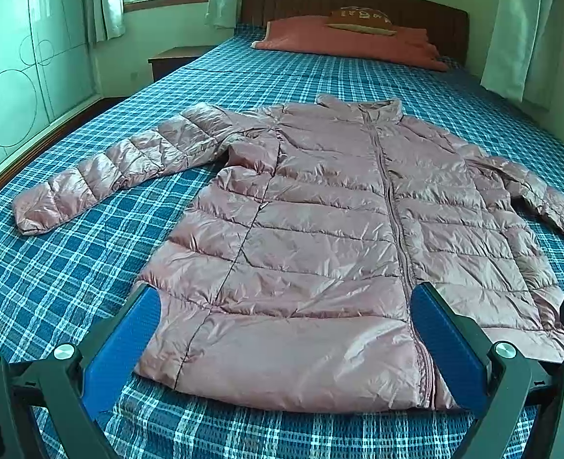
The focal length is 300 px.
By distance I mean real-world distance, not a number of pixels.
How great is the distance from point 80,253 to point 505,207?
0.609 metres

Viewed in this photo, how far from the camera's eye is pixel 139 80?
1.965 m

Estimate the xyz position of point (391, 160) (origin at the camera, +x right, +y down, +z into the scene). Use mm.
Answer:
(183, -113, 472)

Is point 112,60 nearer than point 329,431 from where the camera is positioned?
No

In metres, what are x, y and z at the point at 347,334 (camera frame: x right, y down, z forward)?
(0.056, 0.092, 0.249)

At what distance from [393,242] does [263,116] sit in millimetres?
358

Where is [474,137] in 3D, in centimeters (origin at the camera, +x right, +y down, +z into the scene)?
(46.8, -21.3, 60.3)

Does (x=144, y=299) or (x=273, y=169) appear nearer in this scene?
(x=144, y=299)

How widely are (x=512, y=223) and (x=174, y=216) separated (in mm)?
482

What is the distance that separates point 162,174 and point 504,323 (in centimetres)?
49.8

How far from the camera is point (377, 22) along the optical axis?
1232mm

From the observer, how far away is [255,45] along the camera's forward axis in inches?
49.47

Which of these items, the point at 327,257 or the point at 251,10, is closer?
the point at 327,257

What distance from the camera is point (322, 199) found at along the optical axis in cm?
38.8

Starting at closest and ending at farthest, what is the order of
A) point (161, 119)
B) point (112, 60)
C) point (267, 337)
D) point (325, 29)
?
point (267, 337), point (161, 119), point (325, 29), point (112, 60)

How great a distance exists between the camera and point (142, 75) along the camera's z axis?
1936mm

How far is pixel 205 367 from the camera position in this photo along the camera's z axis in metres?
0.225

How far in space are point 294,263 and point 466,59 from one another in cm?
186.5

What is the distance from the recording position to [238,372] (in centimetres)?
22.4

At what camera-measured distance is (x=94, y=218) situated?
0.367m

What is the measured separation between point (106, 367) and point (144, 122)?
65.6 cm

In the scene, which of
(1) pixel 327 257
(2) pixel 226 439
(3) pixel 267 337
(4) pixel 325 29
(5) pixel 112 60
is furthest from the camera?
(5) pixel 112 60

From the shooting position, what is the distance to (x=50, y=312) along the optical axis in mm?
255
